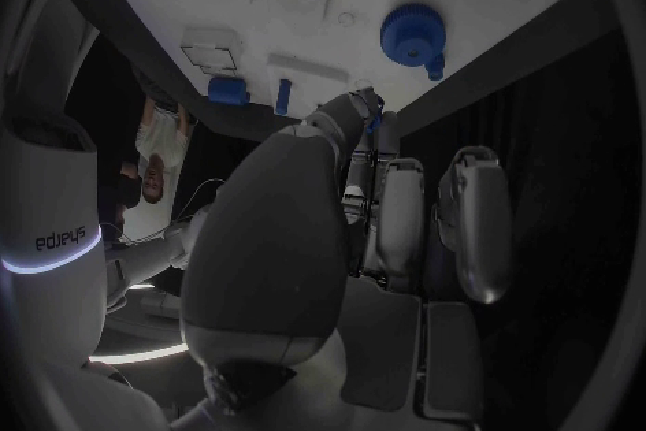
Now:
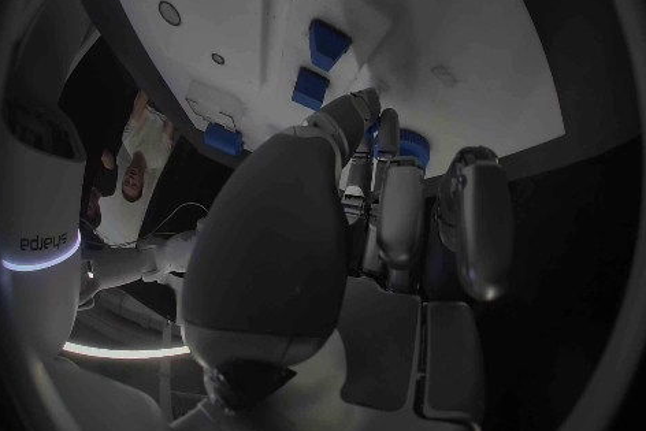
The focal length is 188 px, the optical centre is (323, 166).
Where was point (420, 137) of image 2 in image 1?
[428, 8]
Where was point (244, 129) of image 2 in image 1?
[246, 73]
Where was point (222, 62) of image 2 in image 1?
out of view
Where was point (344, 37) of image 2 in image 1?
out of view
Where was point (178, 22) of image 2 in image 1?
out of view
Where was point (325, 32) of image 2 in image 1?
out of view
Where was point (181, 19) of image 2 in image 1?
out of view
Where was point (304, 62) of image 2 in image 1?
out of view
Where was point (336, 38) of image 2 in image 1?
out of view
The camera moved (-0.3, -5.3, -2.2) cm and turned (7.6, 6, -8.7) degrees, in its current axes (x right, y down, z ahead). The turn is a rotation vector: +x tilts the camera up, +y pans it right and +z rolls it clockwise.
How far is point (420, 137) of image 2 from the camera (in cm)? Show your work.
Match in image 1: (428, 8)
Lens distortion: too large to triangulate
Depth: about 16.9 cm
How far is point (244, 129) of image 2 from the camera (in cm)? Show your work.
Match in image 1: (246, 73)
Lens distortion: too large to triangulate
Depth: about 29.4 cm
